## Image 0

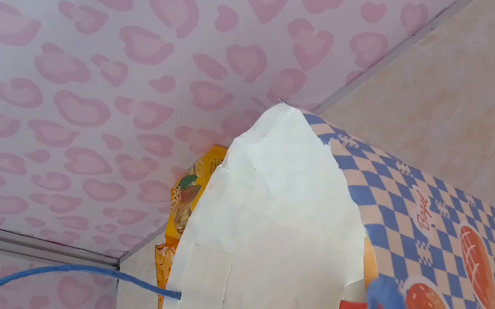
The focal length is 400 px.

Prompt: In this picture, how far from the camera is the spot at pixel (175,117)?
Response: ~712 millimeters

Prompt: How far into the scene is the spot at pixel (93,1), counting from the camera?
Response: ~578 millimeters

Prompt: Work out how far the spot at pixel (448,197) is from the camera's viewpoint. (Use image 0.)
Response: ~213 millimeters

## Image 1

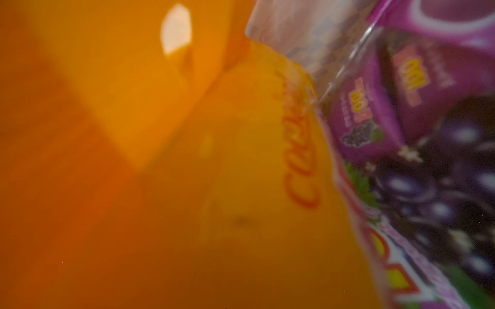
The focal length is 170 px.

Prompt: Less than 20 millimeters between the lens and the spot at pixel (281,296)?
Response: no

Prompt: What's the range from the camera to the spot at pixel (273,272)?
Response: ~34 millimeters

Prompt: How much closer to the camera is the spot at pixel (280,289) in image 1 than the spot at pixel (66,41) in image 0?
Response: 589 millimeters

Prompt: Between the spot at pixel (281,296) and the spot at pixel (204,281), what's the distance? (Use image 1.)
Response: ~15 millimeters

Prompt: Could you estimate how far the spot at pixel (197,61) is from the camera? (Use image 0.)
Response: ~633 millimeters

